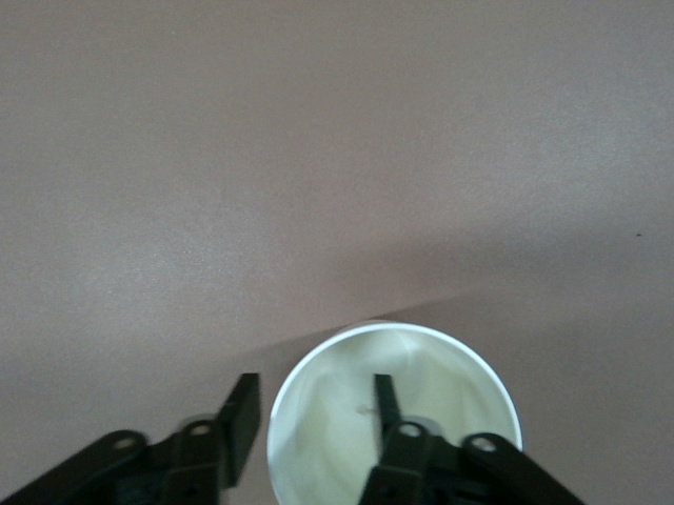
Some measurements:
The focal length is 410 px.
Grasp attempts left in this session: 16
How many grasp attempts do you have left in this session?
16 grasp attempts
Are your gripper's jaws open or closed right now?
My gripper is open, with a clear gap between its two jaws.
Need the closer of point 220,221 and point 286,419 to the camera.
Point 286,419 is nearer.
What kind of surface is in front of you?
It is a plain, smooth, greyish-brown surface with a slight sheen.
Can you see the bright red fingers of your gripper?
I can see my gripper's fingers, but they are black, not bright red.
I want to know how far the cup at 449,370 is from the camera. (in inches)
Its depth is about 7.2 in.
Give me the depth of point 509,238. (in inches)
I'd estimate 8.1 in.
